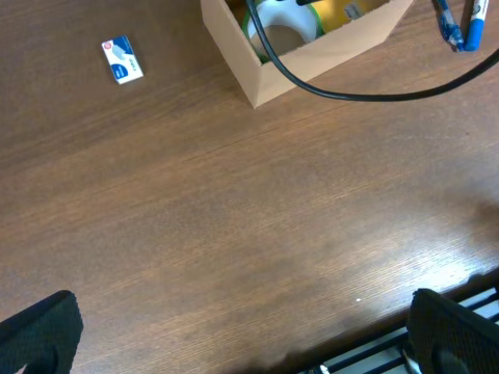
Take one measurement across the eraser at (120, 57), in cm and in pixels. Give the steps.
Real span ≈ 5.5 cm
Endpoints: (113, 38), (130, 80)
Apparent span = sqrt((130 - 113)^2 + (80 - 38)^2) = 45 px
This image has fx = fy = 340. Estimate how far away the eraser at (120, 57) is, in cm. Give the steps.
Distance = focal length * real span / apparent span = 340 * 5.5 / 45 = 41.6 cm
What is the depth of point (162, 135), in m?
0.401
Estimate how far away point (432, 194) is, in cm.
40.0
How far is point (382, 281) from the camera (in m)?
0.383
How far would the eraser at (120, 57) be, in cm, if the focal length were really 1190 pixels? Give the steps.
Distance = focal length * real span / apparent span = 1190 * 5.5 / 45 = 145.4 cm
